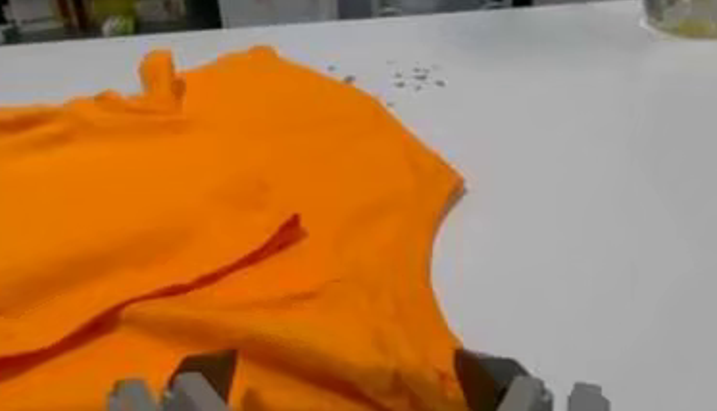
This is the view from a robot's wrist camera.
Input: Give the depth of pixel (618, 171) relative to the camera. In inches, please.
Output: 14.2
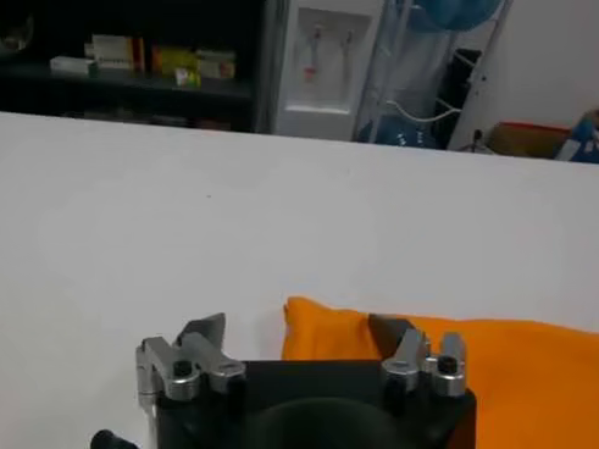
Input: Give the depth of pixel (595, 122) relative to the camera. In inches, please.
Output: 72.3
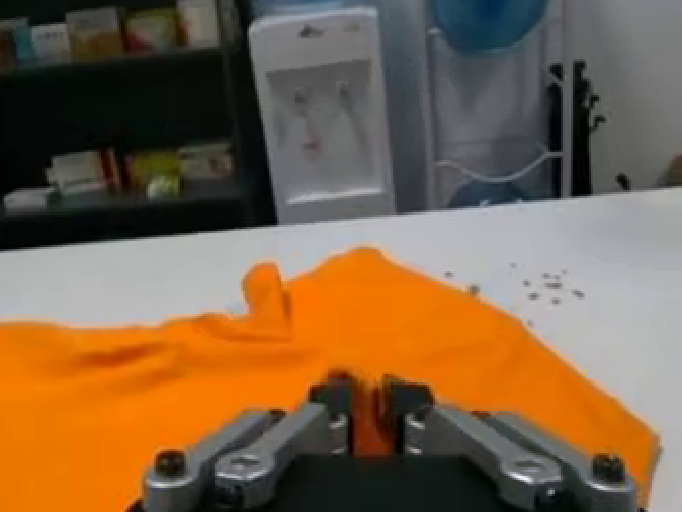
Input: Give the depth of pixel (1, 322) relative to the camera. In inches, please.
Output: 19.2
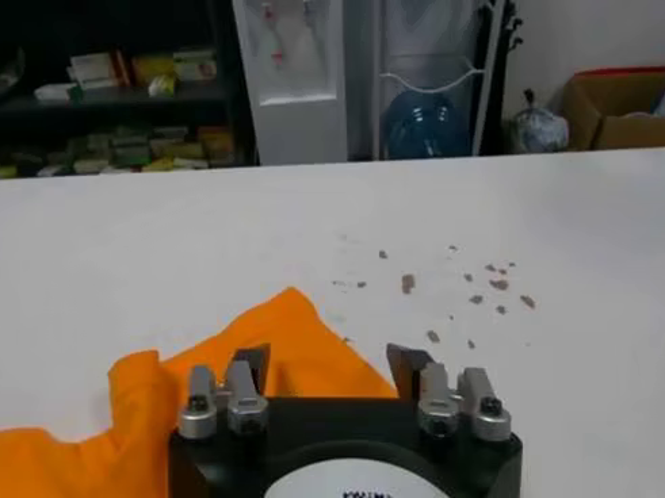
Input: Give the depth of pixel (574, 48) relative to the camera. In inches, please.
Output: 62.9
